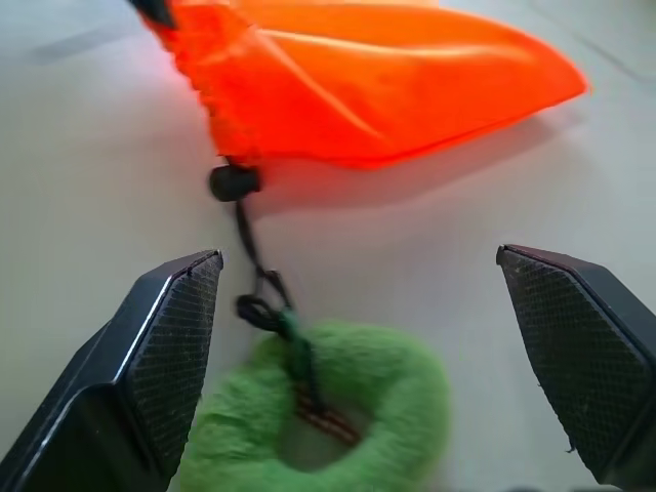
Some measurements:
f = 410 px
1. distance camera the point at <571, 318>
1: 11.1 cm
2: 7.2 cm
2
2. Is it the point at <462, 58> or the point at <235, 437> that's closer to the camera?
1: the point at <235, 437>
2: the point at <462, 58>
1
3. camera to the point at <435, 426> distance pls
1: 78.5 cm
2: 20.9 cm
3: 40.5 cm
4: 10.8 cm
4
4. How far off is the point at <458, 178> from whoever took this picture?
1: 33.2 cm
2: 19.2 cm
2
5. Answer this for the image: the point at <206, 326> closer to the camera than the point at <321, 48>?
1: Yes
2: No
1
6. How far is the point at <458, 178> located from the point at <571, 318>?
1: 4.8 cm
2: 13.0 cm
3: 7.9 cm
2
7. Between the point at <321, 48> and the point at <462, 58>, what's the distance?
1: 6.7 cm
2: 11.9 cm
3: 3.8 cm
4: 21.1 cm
1
